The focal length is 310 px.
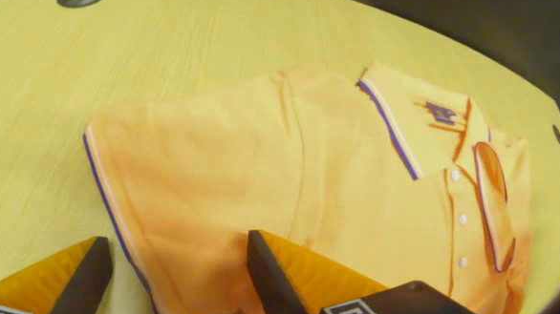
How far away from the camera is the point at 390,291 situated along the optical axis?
3.62 inches

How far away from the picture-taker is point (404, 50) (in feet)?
1.223

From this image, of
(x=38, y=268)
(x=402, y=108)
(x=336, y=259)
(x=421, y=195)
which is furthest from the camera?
(x=402, y=108)

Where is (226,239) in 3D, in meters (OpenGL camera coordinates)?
(-0.027, -0.053, -0.167)

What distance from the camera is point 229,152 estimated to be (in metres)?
0.199

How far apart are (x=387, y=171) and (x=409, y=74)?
17.6 cm

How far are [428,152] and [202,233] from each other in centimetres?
20.9

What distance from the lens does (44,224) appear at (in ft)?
0.433

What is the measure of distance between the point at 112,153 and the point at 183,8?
218 millimetres

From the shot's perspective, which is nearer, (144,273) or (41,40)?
(144,273)

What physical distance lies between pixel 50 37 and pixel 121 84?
108mm

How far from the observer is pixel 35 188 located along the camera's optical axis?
0.460 ft

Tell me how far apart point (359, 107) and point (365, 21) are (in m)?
0.212

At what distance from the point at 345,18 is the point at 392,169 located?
252mm

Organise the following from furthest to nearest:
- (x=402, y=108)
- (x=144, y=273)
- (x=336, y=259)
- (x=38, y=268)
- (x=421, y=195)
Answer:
(x=402, y=108) > (x=421, y=195) > (x=336, y=259) > (x=144, y=273) > (x=38, y=268)

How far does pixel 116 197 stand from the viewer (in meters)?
0.153

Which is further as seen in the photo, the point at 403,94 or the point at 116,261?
the point at 403,94

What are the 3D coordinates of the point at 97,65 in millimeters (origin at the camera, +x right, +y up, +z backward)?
(-147, 84, -206)

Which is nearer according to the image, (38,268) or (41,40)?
(38,268)

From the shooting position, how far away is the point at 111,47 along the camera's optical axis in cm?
22.2

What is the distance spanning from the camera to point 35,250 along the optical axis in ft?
0.401

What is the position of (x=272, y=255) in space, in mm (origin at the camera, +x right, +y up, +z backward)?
(0, -51, -134)

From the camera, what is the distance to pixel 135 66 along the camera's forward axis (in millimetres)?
219
